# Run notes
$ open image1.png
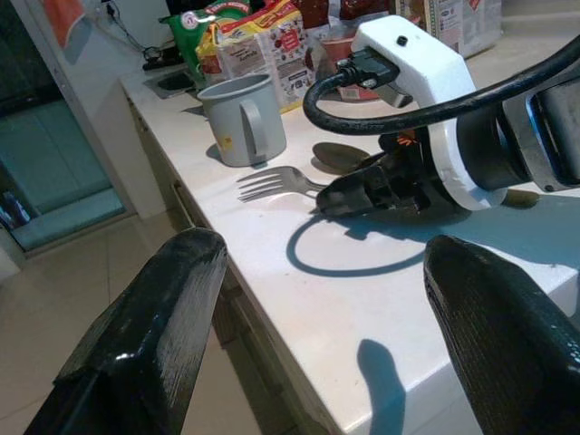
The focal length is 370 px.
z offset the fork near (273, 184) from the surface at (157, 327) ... 11 inches
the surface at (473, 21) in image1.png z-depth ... 20 inches
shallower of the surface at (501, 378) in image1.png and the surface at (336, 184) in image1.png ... the surface at (501, 378) in image1.png
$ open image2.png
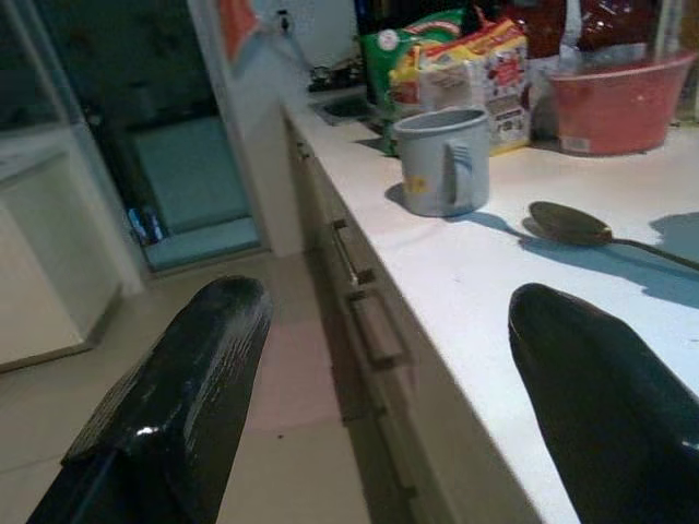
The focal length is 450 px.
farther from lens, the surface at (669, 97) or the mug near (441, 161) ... the surface at (669, 97)
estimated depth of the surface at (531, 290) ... 4 inches
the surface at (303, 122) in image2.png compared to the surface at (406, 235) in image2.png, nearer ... the surface at (406, 235) in image2.png
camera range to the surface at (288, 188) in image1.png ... 13 inches
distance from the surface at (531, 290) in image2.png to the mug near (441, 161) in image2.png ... 11 inches
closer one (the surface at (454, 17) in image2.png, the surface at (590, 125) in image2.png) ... the surface at (590, 125) in image2.png
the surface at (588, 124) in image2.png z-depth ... 18 inches
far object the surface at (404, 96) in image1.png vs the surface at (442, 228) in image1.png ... the surface at (442, 228) in image1.png
